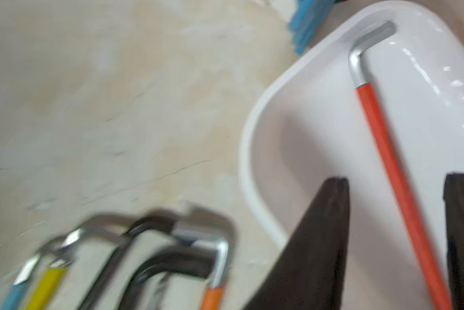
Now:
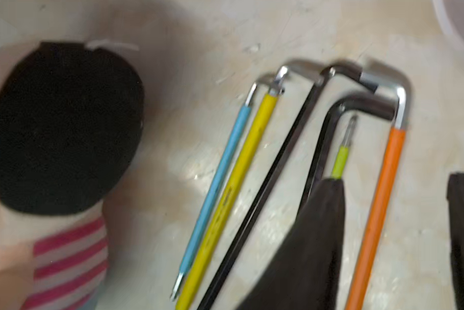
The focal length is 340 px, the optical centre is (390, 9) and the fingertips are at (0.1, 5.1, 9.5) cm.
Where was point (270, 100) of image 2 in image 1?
[55, 272]
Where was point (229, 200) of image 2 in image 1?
out of view
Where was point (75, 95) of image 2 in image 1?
out of view
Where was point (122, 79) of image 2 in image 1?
out of view
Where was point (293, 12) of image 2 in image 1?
[101, 157]
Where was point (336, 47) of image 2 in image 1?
[151, 194]
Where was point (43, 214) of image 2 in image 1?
out of view
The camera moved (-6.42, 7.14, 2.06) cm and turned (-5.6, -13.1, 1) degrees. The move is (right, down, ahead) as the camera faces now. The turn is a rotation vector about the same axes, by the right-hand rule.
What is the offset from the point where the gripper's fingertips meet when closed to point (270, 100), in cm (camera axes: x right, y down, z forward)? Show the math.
In image 1: (55, 272)
Lens distortion: small, but non-square pixels can throw off triangulation
Depth by eye ≈ 24.6 cm
Right of the camera ≈ -8.7 cm
Down from the camera ≈ 6.1 cm
Offset = (right, down, depth) - fingertips = (-8.7, 6.1, 24.6) - (0.1, 5.1, 9.5) = (-8.8, 1.0, 15.1) cm
Between the fingers? no
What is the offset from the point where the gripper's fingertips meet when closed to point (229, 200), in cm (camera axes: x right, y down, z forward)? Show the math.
In image 1: out of view, so can't triangulate
Depth by eye ≈ 23.4 cm
Right of the camera ≈ -11.1 cm
Down from the camera ≈ 12.3 cm
Offset = (right, down, depth) - fingertips = (-11.1, 12.3, 23.4) - (0.1, 5.1, 9.5) = (-11.2, 7.2, 13.9) cm
Between the fingers? no
